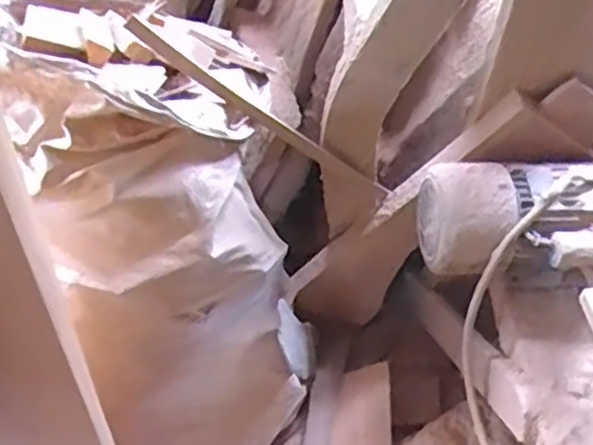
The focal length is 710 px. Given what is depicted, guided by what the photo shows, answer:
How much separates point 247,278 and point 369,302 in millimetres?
372

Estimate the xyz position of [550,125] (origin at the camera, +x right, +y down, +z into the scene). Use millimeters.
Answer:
(399, -152, 1097)

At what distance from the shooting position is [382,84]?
1048 millimetres

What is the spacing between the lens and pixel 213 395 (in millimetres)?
1153

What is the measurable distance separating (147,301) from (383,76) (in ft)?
1.555

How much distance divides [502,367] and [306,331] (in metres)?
0.387

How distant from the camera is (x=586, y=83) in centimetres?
107.1

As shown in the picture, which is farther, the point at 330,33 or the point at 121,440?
the point at 330,33

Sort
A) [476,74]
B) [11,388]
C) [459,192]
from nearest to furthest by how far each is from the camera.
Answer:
[11,388], [459,192], [476,74]

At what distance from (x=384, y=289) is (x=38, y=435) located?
68.1 cm

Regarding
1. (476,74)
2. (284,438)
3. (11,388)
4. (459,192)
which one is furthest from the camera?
(284,438)

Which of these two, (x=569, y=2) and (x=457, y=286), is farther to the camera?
(x=457, y=286)

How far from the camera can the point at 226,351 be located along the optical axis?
1.137m

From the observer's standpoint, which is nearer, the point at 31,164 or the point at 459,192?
the point at 31,164

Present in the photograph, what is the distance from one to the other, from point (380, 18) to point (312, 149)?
0.274 metres

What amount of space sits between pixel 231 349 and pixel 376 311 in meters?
0.377

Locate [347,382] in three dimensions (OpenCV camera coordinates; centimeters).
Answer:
(9.8, 31.0, 136.1)

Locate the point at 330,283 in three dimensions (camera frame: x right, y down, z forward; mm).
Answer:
(65, 115, 1332)

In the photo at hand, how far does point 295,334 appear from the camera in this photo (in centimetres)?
122.6

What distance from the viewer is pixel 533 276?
1128mm

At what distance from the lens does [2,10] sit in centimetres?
104.3

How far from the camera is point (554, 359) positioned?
1.082m

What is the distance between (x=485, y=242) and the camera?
102.4 cm
